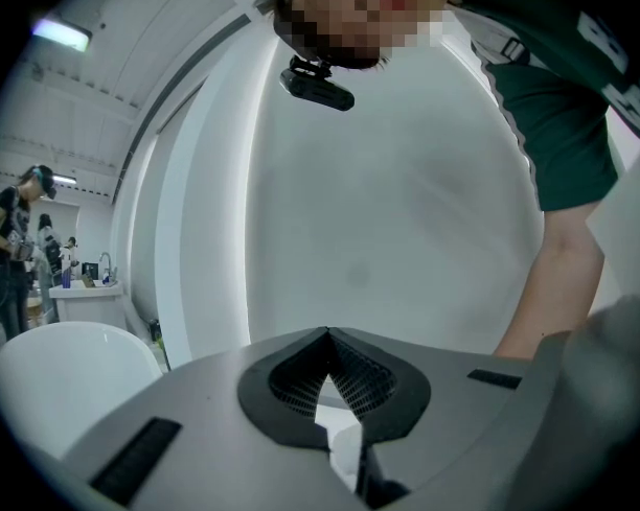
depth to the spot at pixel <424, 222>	26.4 centimetres
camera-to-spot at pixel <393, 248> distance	28.7 centimetres
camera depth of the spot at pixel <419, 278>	26.7 centimetres
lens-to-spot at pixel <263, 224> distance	40.1 centimetres
